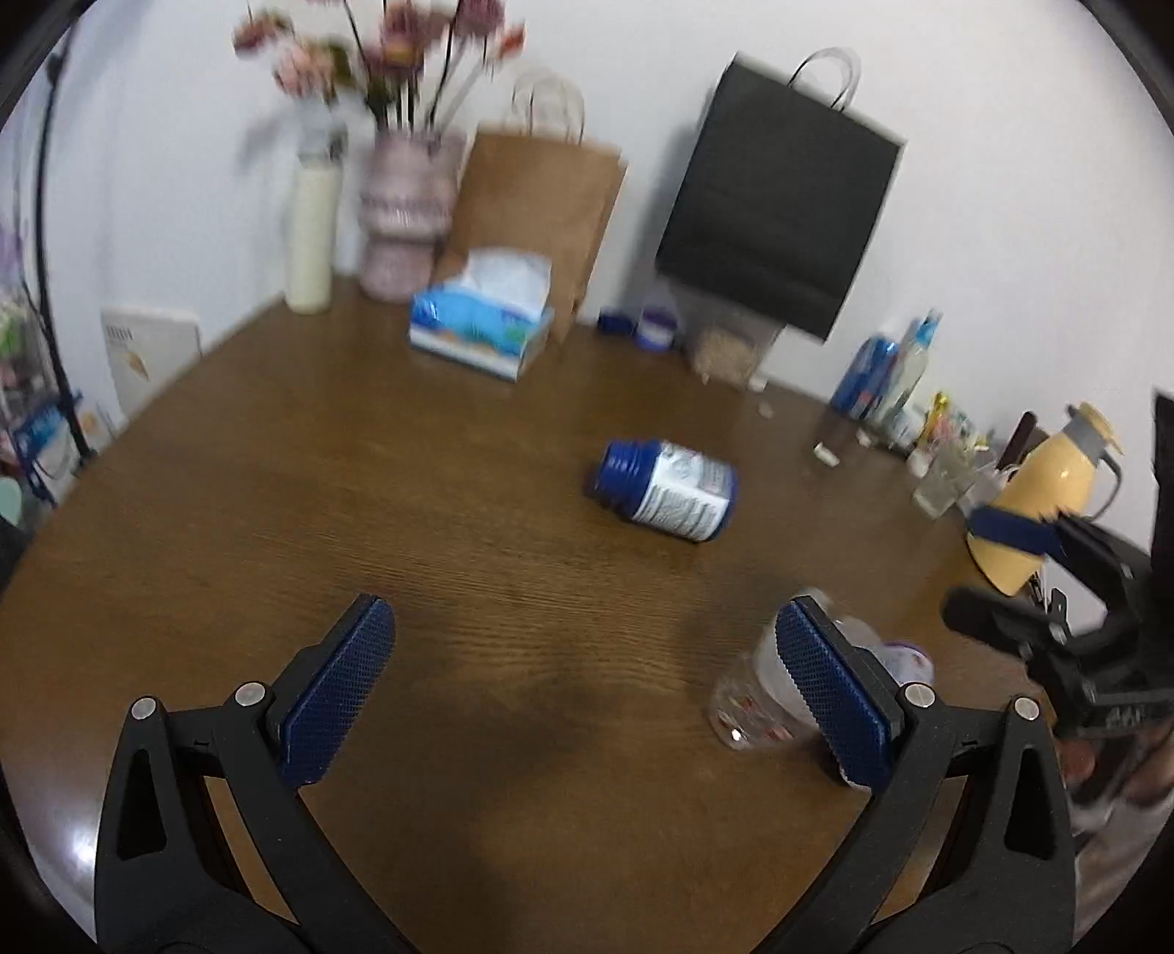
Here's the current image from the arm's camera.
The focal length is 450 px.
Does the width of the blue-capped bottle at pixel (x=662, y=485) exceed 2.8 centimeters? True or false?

True

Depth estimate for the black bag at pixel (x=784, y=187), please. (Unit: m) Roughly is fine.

Its depth is about 0.44 meters.

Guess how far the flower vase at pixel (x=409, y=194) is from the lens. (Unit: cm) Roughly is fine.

Roughly 46 centimeters from the viewpoint.

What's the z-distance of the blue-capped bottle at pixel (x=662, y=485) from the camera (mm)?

About 318 millimeters.

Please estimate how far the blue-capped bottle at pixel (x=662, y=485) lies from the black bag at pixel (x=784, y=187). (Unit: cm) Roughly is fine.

About 43 centimeters.

